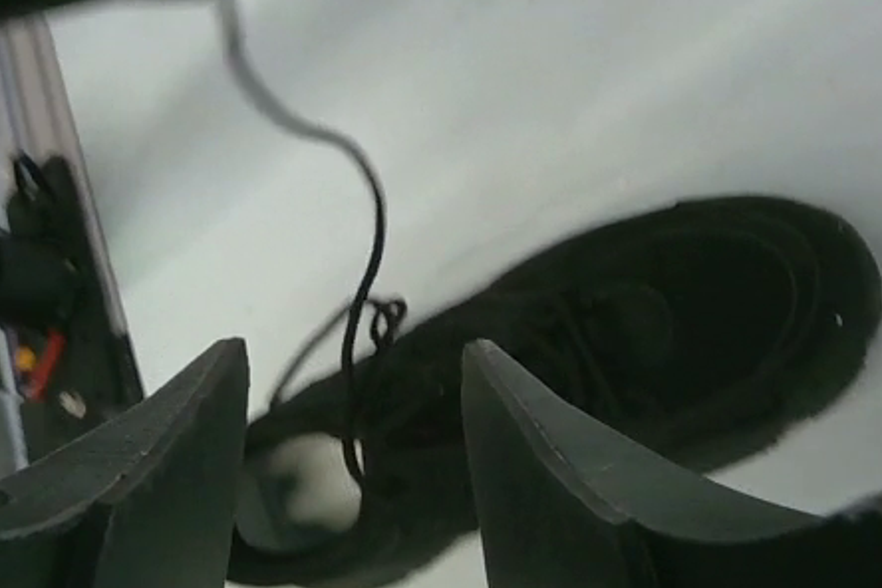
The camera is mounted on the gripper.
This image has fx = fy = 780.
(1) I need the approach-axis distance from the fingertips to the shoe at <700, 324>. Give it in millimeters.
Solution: 61
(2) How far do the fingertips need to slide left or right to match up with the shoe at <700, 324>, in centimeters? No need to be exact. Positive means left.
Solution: -11
